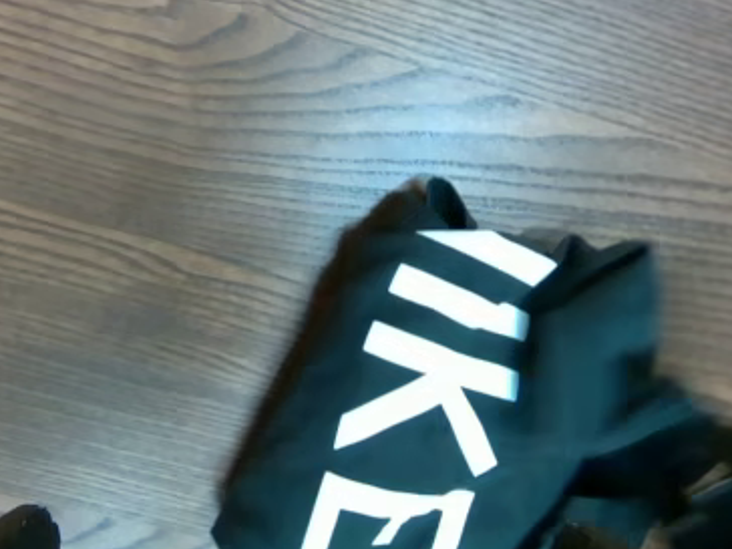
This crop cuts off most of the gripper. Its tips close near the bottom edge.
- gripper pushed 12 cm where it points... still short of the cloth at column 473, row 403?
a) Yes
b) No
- a) Yes
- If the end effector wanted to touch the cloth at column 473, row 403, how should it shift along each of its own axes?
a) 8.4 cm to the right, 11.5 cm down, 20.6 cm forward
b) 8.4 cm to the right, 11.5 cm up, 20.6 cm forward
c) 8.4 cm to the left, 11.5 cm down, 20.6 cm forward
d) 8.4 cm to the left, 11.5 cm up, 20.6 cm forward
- a) 8.4 cm to the right, 11.5 cm down, 20.6 cm forward
